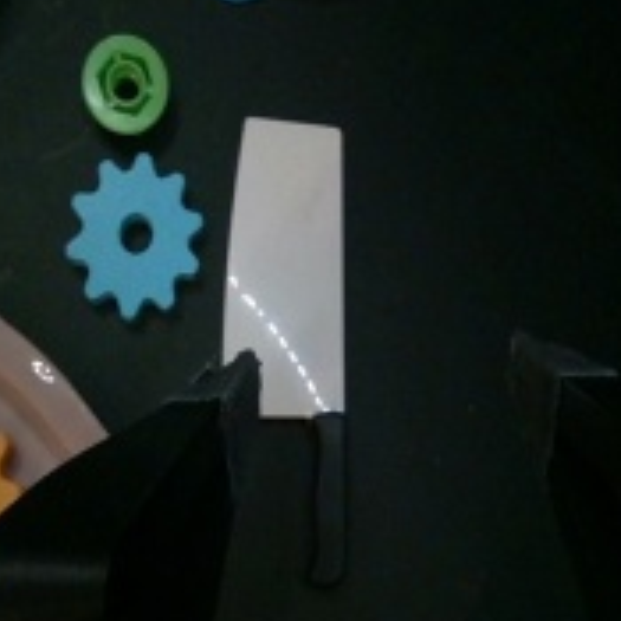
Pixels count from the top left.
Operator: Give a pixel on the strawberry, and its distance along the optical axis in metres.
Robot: Not in view
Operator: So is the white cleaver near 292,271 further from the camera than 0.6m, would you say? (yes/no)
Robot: No
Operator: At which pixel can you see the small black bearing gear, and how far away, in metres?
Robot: No small black bearing gear in this image
